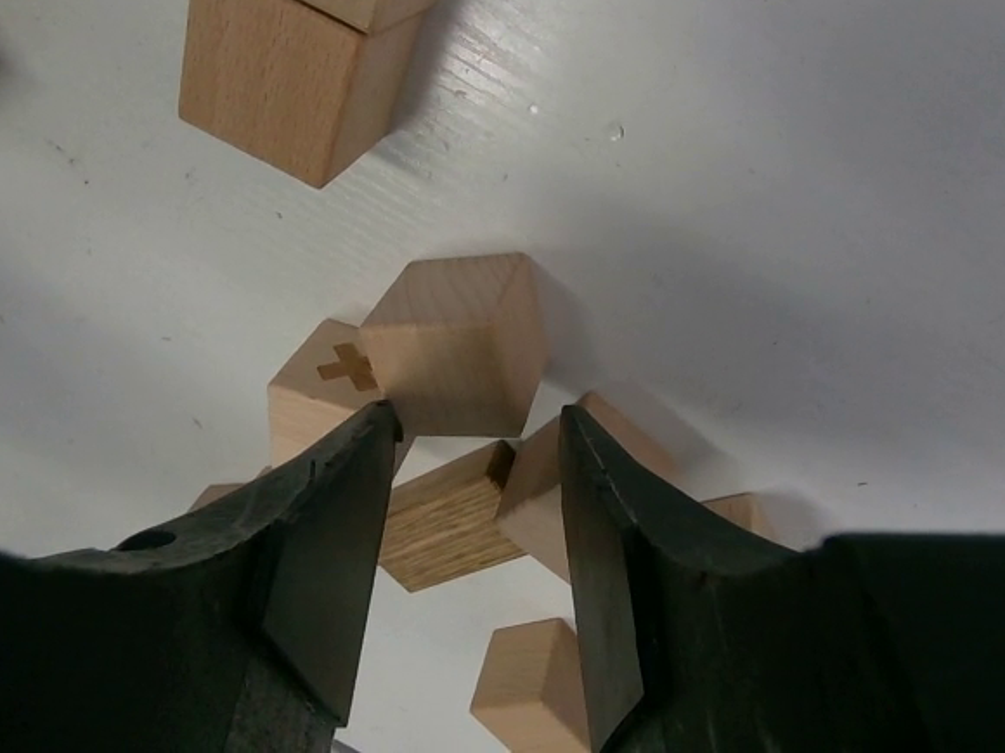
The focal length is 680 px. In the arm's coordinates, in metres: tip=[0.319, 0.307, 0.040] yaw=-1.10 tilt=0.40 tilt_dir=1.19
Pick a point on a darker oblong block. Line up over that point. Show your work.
Darker oblong block: at (442, 520)
Going straight down, the gripper lands at: (475, 418)
Offset right in the picture ~ -0.016 m
Offset up in the picture ~ -0.051 m
Picture right, in the arm's axes = (cos(yaw), sin(yaw)) = (cos(-1.10), sin(-1.10)) = (0.454, -0.891)
Picture up, in the arm's axes = (-sin(yaw), cos(yaw)) = (0.891, 0.454)
Move = offset right * picture right + offset up * picture up = -0.016 * (0.454, -0.891) + (-0.051) * (0.891, 0.454) = (-0.053, -0.009) m
New position = tip + move = (0.319, 0.307) + (-0.053, -0.009) = (0.266, 0.298) m
Distance to move = sqrt((-0.053)**2 + (-0.009)**2) = 0.054 m
Lined up to begin with (within 0.02 m)? 0.054 >= 0.02, so no
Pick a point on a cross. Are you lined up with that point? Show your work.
Cross: at (352, 366)
Going straight down, the gripper lands at: (475, 418)
Offset right in the picture ~ -0.035 m
Offset up in the picture ~ 0.000 m
Picture right, in the arm's axes = (cos(yaw), sin(yaw)) = (cos(-1.10), sin(-1.10)) = (0.454, -0.891)
Picture up, in the arm's axes = (-sin(yaw), cos(yaw)) = (0.891, 0.454)
Move = offset right * picture right + offset up * picture up = -0.035 * (0.454, -0.891) + 0.000 * (0.891, 0.454) = (-0.016, 0.031) m
New position = tip + move = (0.319, 0.307) + (-0.016, 0.031) = (0.303, 0.338) m
Distance to move = sqrt((-0.016)**2 + 0.031**2) = 0.035 m
Lined up (within 0.02 m)? 0.035 >= 0.02, so no
